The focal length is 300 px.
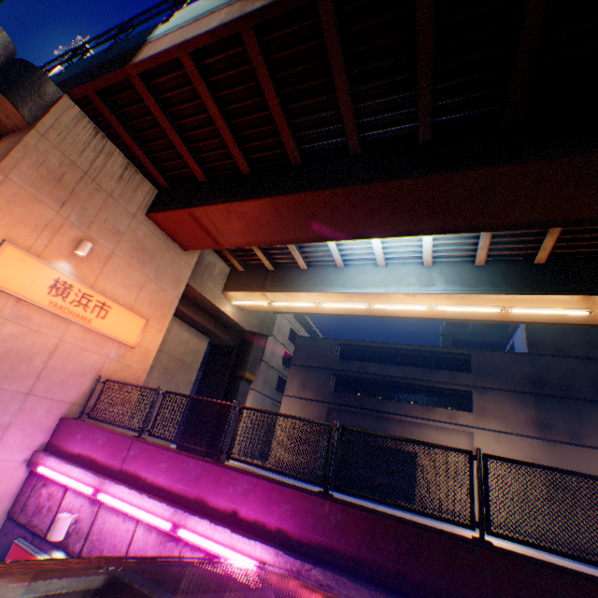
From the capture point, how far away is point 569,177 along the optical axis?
6160 mm

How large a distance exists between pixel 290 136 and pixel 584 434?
25.9 metres

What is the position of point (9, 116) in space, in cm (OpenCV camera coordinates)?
(-759, -480, 785)

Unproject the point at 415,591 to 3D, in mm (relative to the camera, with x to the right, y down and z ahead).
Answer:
(1643, 4137, 4223)

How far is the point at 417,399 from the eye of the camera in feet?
82.3

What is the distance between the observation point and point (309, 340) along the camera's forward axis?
30.2 metres

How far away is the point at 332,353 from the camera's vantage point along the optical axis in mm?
28625

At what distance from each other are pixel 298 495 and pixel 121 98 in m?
11.4

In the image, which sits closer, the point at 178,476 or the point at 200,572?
the point at 200,572

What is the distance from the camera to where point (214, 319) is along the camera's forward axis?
16.7 meters

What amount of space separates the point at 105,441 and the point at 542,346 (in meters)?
28.0

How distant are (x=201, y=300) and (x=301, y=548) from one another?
11.5 metres

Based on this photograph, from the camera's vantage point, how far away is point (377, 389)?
2662 centimetres

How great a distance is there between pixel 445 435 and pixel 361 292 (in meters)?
17.0

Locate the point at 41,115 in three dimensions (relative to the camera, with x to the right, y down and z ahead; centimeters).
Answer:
(-697, -497, 810)

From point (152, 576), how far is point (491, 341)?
54.3 m

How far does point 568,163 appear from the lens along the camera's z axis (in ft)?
19.4

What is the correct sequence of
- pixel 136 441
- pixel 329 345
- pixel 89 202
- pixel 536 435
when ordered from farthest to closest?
1. pixel 329 345
2. pixel 536 435
3. pixel 89 202
4. pixel 136 441

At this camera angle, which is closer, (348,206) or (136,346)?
(348,206)

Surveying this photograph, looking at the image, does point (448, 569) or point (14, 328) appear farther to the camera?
point (14, 328)

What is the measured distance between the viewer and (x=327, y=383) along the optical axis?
27375 millimetres

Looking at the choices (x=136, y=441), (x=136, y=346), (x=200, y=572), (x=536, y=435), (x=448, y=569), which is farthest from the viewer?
(x=536, y=435)

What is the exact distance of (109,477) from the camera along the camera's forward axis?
267 inches
